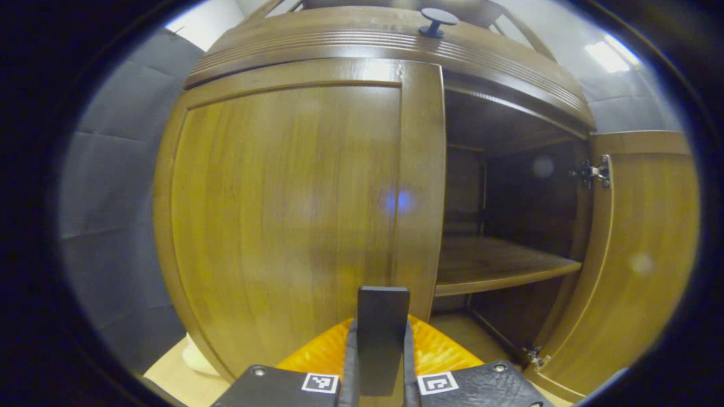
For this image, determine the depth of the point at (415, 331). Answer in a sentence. The range from the camera to the point at (415, 331) is 10.0 centimeters.
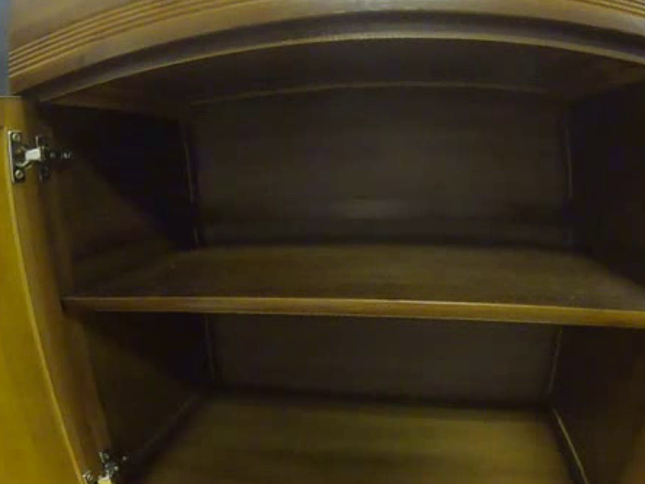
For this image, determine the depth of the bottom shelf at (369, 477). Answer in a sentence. The range from the camera to the bottom shelf at (369, 477) is 46.6 centimeters.
